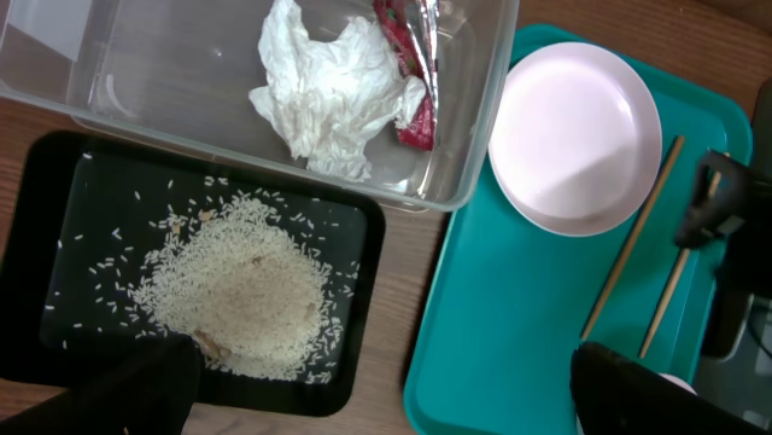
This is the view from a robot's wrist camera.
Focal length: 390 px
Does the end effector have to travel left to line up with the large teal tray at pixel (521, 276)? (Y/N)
N

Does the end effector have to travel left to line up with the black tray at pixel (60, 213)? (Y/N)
Y

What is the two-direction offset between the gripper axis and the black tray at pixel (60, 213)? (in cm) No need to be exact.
left: 27 centimetres, then down: 6 centimetres

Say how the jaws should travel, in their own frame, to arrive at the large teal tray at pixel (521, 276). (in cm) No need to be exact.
right: 13 centimetres, then down: 15 centimetres, then forward: 26 centimetres

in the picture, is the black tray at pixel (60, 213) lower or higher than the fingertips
higher

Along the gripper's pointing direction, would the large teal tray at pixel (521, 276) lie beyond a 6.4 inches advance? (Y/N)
Y

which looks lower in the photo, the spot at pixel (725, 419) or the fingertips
the spot at pixel (725, 419)

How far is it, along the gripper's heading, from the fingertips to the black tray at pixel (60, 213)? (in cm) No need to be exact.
approx. 22 centimetres

